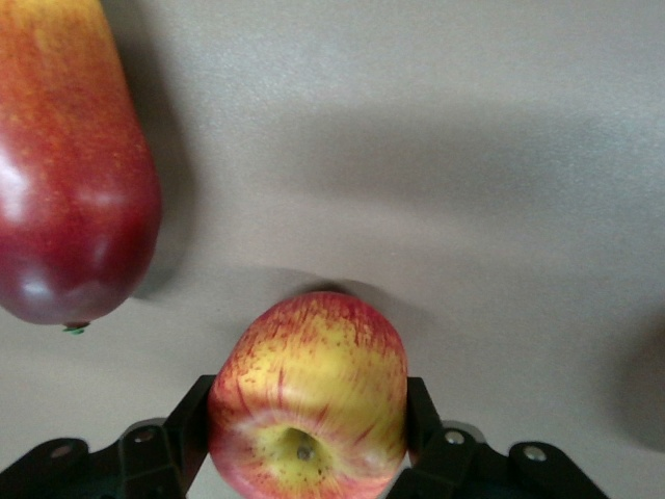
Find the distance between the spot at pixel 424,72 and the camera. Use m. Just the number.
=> 0.144
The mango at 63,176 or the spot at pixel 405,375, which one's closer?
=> mango at 63,176
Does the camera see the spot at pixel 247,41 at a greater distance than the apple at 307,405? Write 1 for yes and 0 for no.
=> 1
